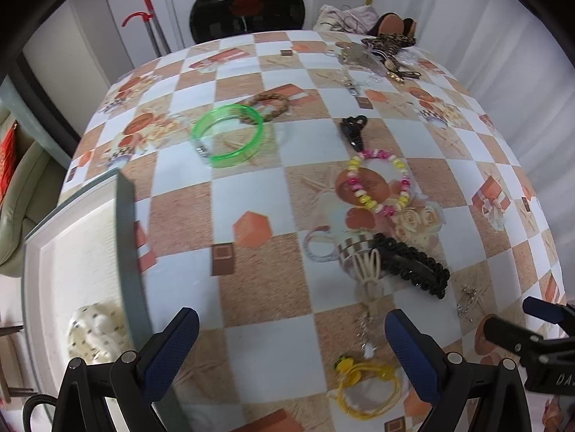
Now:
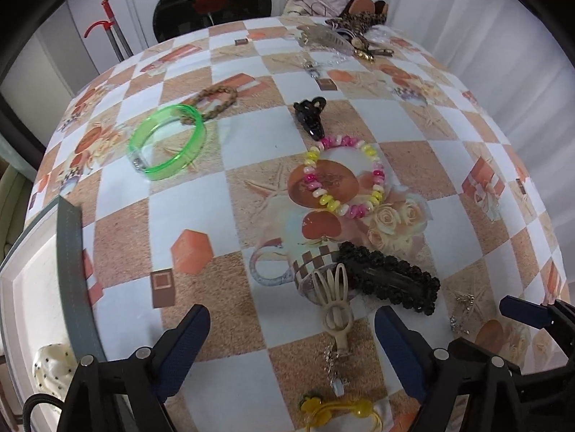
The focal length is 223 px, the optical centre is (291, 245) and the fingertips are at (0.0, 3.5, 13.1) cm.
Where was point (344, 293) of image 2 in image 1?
[377, 272]
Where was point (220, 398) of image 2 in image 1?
[265, 359]
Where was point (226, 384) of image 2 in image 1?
[273, 345]
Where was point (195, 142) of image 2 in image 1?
[257, 140]
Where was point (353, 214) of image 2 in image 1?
[385, 212]
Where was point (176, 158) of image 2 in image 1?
[240, 151]
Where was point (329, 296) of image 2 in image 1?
[365, 273]
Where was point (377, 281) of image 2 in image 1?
[402, 266]
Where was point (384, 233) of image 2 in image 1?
[408, 230]
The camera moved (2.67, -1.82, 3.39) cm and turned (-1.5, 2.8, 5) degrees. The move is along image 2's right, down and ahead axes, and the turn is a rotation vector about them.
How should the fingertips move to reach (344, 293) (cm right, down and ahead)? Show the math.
In image 1: (377, 272)
Lens distortion: small
With the camera's turn undone = (377, 272) rotated by (1.5, -2.8, -5) degrees = (366, 259)
Parallax in y = 259 - 293 = -34 px
Pixels from centre = 259 - 245 = 14 px
Depth = (focal length * move down - pixels from centre * move ahead) / parallax = (223 * (-1.82) - 14 * 3.39) / (-34) = (-405.86 - 47.46) / (-34) = -453.32 / (-34) = 13.3 cm
Right of the camera: about 3.3 cm
Down from the camera: about 3.0 cm
From the fingertips = (right, down, depth) - fingertips = (3.3, 3.0, 13.3) - (0.0, 3.5, 13.1) = (3.3, -0.5, 0.2) cm
Would the fingertips close on that exact spot? maybe
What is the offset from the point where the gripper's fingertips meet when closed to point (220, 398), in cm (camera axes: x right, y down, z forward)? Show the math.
In image 1: (265, 359)
Lens distortion: too large to triangulate
Depth: about 11.2 cm
Right of the camera: about -4.5 cm
Down from the camera: about 9.7 cm
From the fingertips = (right, down, depth) - fingertips = (-4.5, 9.7, 11.2) - (0.0, 3.5, 13.1) = (-4.5, 6.2, -1.9) cm
Would the fingertips close on that exact spot? no
